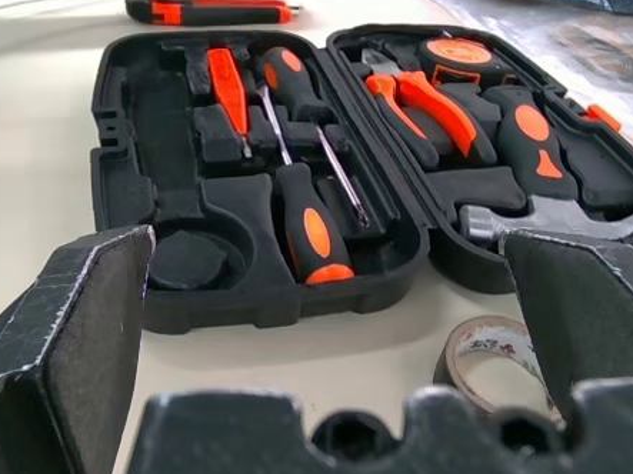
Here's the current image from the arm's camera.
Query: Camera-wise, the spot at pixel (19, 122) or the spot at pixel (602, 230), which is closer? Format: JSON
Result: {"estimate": "spot at pixel (602, 230)"}
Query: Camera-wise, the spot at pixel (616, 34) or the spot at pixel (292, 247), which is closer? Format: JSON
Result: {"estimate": "spot at pixel (292, 247)"}
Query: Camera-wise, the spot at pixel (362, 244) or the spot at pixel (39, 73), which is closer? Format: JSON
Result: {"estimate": "spot at pixel (362, 244)"}
